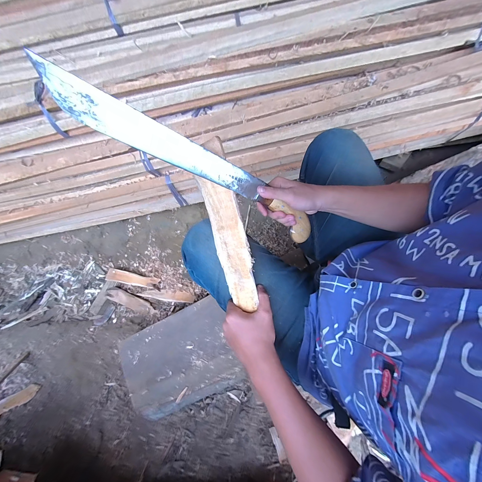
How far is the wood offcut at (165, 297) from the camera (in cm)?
98.4
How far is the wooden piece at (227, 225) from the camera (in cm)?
35.0
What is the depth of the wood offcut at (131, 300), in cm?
97.4
